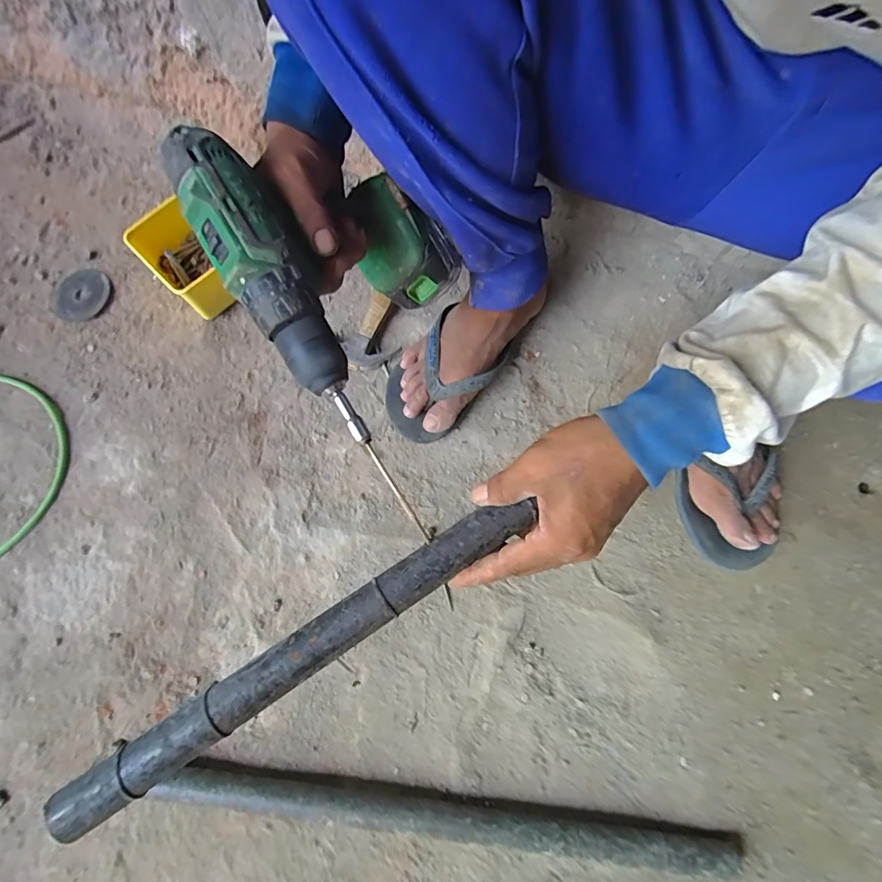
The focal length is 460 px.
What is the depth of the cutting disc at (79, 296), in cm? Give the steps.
Opposite edges: (51, 295), (113, 295)
Physical span ≈ 8.0 cm
Span in the image = 113 − 51 = 62 px
Distance from the camera = focal length × physical span ÷ span in the image = 460 × 8.0 ÷ 62 = 59.4 cm
